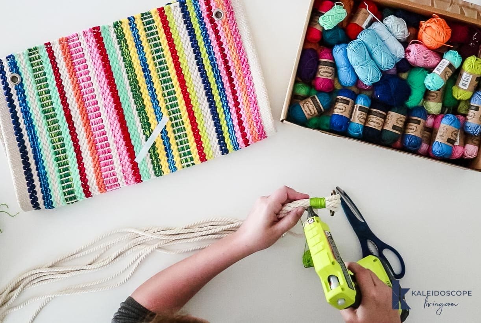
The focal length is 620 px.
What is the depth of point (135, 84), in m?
1.18
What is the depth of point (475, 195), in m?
1.21
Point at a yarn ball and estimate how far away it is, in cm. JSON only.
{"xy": [414, 129], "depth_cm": 115.8}
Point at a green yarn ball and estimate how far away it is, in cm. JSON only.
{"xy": [416, 86], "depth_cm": 116.4}
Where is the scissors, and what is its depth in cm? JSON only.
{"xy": [368, 234], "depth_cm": 118.2}
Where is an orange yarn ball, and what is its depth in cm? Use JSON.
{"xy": [434, 32], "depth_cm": 113.6}
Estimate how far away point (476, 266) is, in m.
1.21
